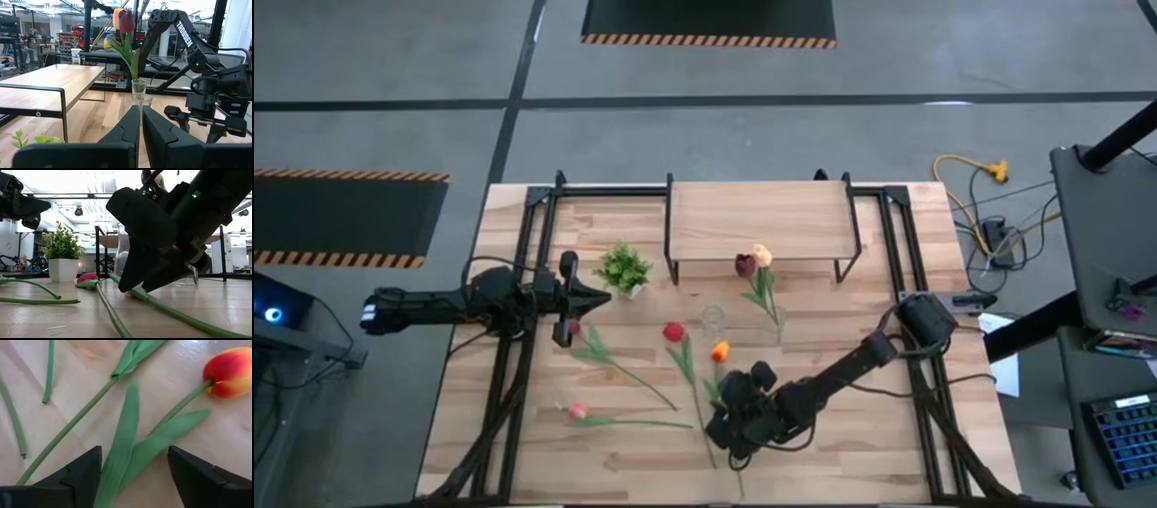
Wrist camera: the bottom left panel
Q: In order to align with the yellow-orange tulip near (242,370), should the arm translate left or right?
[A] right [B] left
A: [A]
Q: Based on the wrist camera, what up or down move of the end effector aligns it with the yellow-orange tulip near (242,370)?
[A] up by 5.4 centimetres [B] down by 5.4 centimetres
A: [A]
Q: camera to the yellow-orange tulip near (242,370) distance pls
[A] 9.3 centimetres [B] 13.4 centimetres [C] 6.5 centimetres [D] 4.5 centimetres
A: [A]
